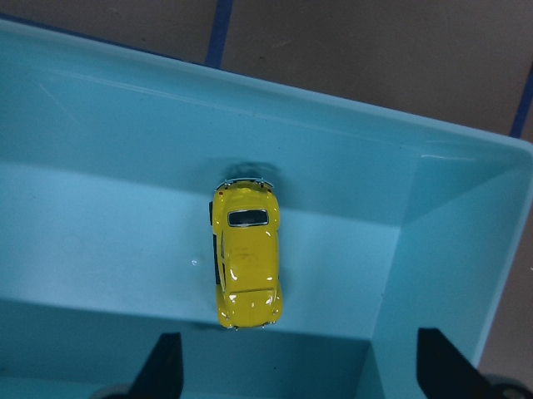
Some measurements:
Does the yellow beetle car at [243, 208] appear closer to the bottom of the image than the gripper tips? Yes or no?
No.
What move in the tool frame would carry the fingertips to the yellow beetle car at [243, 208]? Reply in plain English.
Using the gripper's own axes, the move from the fingertips to the yellow beetle car at [243, 208] is 2.8 cm to the left, 4.5 cm up and 9.0 cm forward.
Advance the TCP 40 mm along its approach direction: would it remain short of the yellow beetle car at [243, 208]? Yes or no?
Yes
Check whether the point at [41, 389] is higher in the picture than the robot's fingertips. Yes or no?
No.
